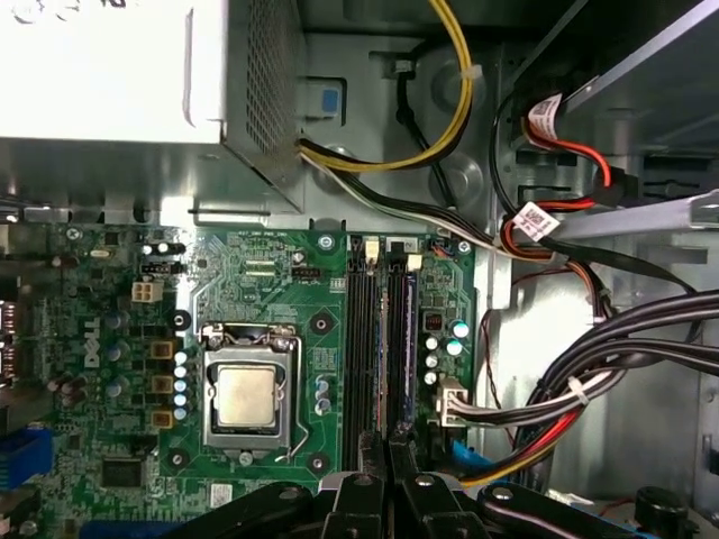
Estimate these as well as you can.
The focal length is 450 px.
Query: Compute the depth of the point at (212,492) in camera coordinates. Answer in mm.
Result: 237 millimetres
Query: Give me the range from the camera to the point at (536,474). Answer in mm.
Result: 188 millimetres
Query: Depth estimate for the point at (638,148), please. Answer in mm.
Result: 226 millimetres
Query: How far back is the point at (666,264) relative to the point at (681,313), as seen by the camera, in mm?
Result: 30 millimetres
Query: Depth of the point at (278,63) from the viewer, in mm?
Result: 154 millimetres
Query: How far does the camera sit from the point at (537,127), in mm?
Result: 181 millimetres
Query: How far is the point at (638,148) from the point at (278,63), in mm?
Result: 186 millimetres
